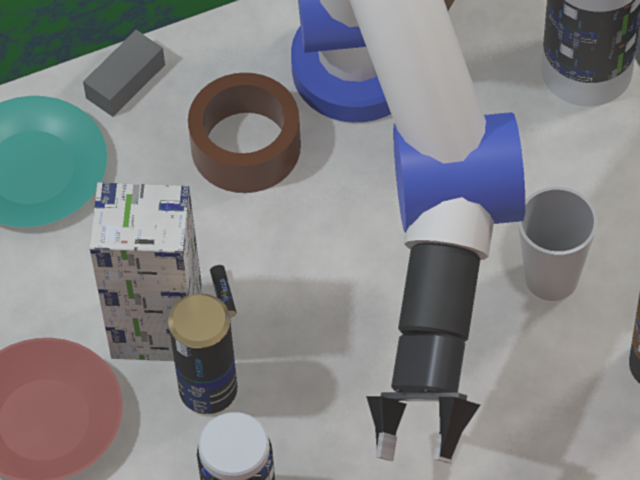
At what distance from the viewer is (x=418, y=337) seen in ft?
7.38

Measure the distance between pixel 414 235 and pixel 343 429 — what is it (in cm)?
20.4

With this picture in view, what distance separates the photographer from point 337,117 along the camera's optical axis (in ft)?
8.24

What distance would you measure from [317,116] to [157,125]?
0.15 metres

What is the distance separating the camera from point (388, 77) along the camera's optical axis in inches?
87.25

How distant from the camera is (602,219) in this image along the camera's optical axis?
2.46 metres

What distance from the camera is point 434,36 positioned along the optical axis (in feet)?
7.20

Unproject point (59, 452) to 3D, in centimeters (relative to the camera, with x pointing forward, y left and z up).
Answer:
(234.3, 23.1, -18.8)

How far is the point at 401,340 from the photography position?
7.435ft

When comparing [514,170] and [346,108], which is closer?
[514,170]

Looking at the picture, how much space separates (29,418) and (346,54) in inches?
17.67

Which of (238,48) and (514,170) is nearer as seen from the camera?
(514,170)

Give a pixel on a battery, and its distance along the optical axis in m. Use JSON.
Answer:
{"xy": [223, 288], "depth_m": 2.413}

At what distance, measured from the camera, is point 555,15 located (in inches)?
95.62

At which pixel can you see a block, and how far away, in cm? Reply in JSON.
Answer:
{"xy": [124, 73], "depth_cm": 251.7}

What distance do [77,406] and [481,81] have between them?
0.51 meters

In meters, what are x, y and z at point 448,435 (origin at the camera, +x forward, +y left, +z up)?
(2.212, -0.107, -0.163)

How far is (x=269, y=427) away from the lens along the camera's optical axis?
2355mm
